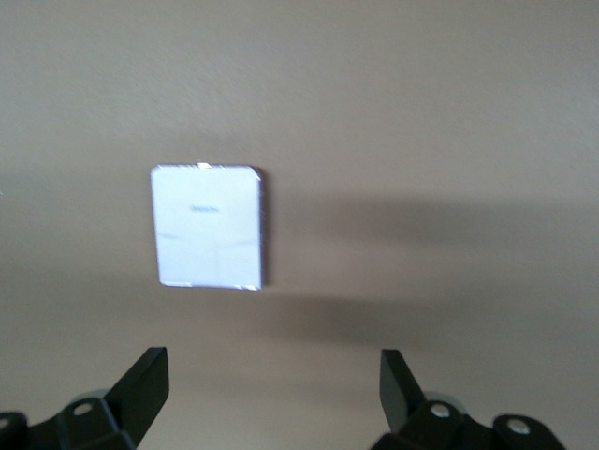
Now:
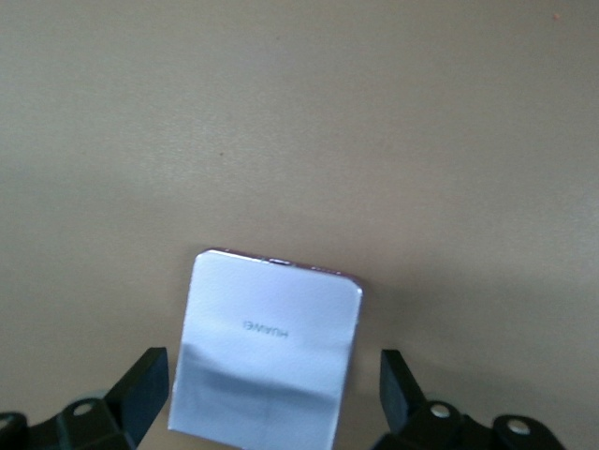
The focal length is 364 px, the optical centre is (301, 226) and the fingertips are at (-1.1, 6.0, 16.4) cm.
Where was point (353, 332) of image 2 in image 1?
[258, 201]
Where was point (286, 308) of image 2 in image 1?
[214, 194]
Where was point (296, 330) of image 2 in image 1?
[222, 206]
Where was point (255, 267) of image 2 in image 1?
[188, 171]
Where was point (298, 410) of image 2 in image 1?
[234, 255]
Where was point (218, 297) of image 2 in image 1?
[171, 195]
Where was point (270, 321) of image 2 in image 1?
[206, 204]
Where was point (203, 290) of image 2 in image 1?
[160, 192]
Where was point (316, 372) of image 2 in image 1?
[240, 230]
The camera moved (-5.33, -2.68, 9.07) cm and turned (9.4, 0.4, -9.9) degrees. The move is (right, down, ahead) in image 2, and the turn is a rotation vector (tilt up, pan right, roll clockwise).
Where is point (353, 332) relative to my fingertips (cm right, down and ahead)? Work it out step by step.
Same point in image 1: (258, 201)
Lens distortion: small
Corrected for the turn = (258, 201) rotated by (-9.4, -0.4, 9.9) degrees = (255, 253)
Disparity in x = 255 - 353 = -98 px
Pixels from centre = 255 - 301 = -46 px
Depth = (focal length × move right - pixels from centre × move ahead) / disparity = (364 × (-5.33) - (-46) × 9.07) / (-98) = (-1940.12 - (-417.22)) / (-98) = -1522.9 / (-98) = 15.5 cm
Right of the camera = (x - centre x) × depth / focal length = (353 - 301) × 15.5 / 364 = 2.2 cm
Down from the camera = (y - centre y) × depth / focal length = (332 - 226) × 15.5 / 364 = 4.5 cm
From the fingertips = (right, down, depth) - fingertips = (2.2, 4.5, 15.5) - (-1.1, 6.0, 16.4) = (3.3, -1.5, -0.9) cm
Between the fingers? maybe
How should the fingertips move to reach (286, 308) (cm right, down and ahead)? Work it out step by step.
Same point in image 1: (214, 194)
Lens distortion: small
Corrected for the turn = (214, 194) rotated by (-9.4, -0.4, 9.9) degrees = (213, 239)
Disparity in x = 213 - 286 = -73 px
Pixels from centre = 213 - 301 = -88 px
Depth = (focal length × move right - pixels from centre × move ahead) / disparity = (364 × (-5.33) - (-88) × 9.07) / (-73) = (-1940.12 - (-798.16)) / (-73) = -1141.96 / (-73) = 15.6 cm
Right of the camera = (x - centre x) × depth / focal length = (286 - 301) × 15.6 / 364 = -0.6 cm
Down from the camera = (y - centre y) × depth / focal length = (308 - 226) × 15.6 / 364 = 3.5 cm
From the fingertips = (right, down, depth) - fingertips = (-0.6, 3.5, 15.6) - (-1.1, 6.0, 16.4) = (0.5, -2.5, -0.8) cm
Between the fingers? no
